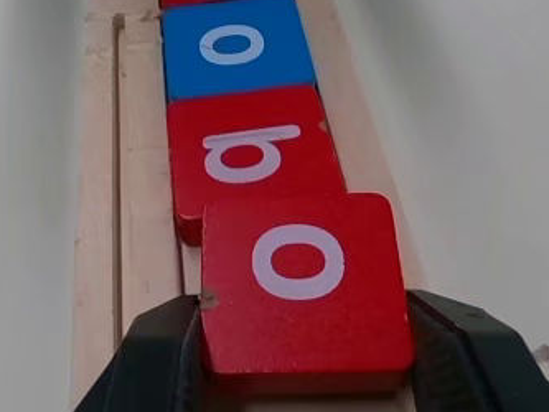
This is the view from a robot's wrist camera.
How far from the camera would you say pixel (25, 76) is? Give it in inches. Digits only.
6.5
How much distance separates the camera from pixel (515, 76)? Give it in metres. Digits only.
0.163
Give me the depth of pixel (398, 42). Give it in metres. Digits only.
0.171
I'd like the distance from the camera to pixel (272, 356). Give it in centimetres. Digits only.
8.8
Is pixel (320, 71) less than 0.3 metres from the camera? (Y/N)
Y
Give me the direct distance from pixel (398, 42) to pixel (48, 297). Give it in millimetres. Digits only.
107
